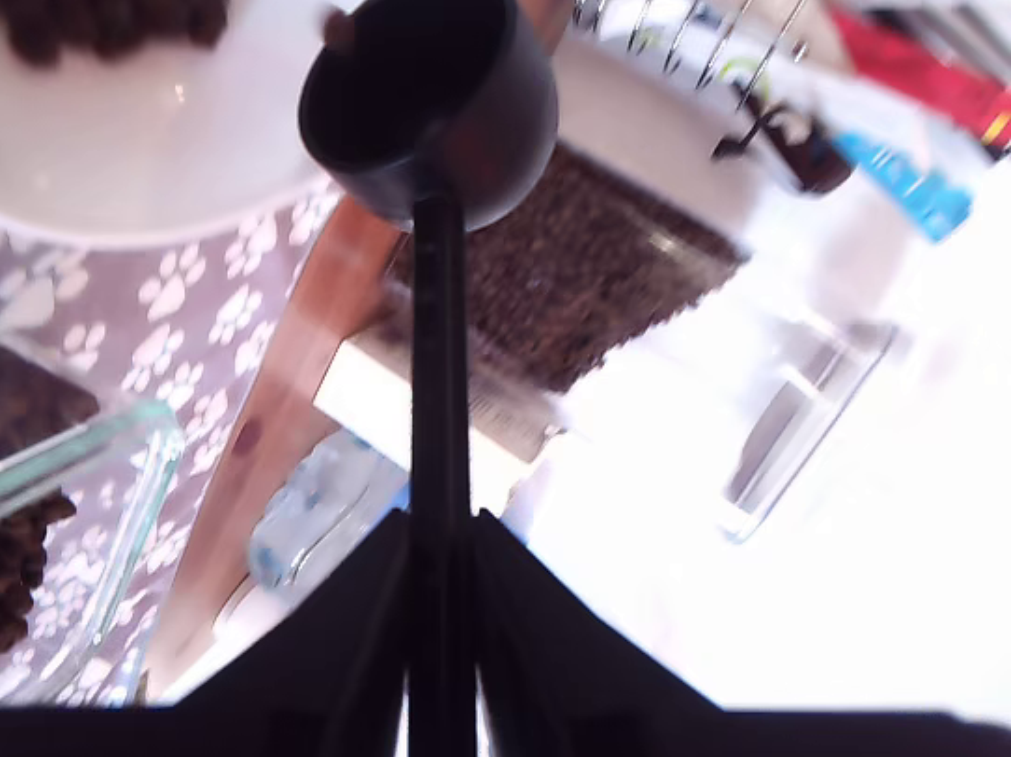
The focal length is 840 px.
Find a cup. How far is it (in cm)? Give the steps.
Location: (431, 90)
Opposite edges: (364, 1), (504, 215)
Size in pixels = √((504 − 364)² + (215 − 1)²) = 256 px
Real size ≈ 5.0 cm
Distance = focal length × real size ÷ size in pixels = 840 × 5.0 ÷ 256 = 16.4 cm
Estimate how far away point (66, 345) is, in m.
0.277
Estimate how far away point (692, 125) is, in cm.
54.5
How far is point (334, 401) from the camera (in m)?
0.566
